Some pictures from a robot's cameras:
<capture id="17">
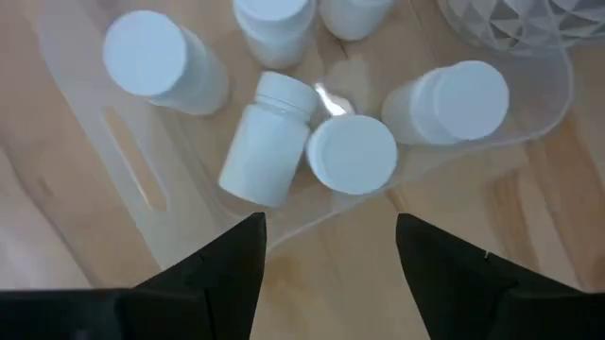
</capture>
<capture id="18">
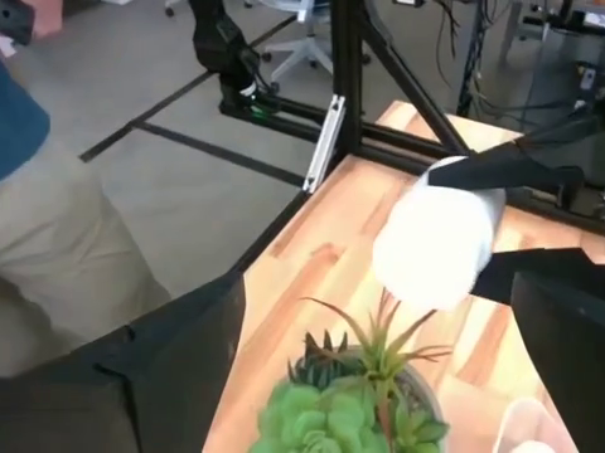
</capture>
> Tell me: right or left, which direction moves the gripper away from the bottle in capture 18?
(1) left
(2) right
1
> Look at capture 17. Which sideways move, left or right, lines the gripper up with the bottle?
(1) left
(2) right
1
